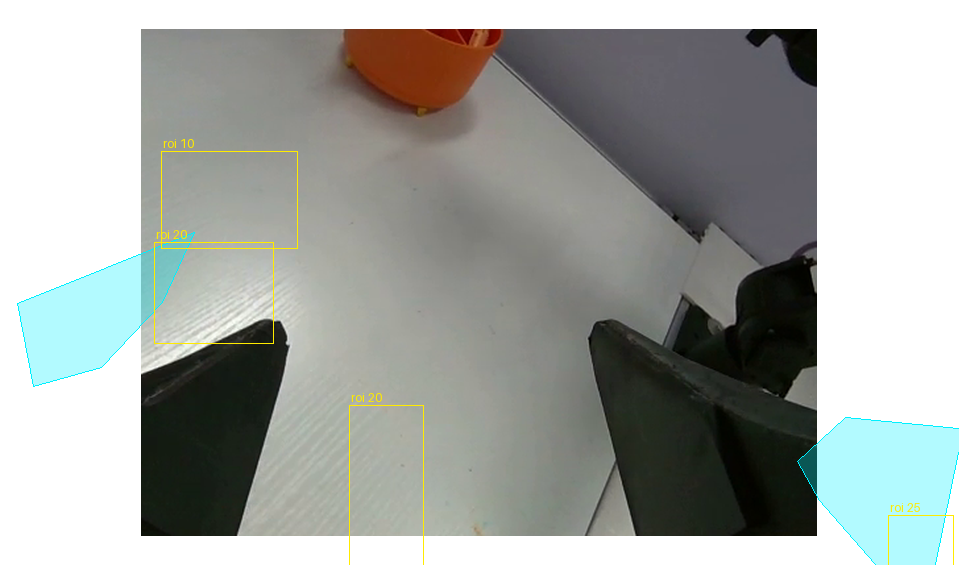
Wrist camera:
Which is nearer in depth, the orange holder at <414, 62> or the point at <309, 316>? point at <309, 316>
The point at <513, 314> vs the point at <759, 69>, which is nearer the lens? point at <513, 314>
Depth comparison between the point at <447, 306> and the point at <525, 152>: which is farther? point at <525, 152>
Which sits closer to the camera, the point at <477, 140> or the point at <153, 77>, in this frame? point at <153, 77>
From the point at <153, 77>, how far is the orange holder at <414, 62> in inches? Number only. 8.6
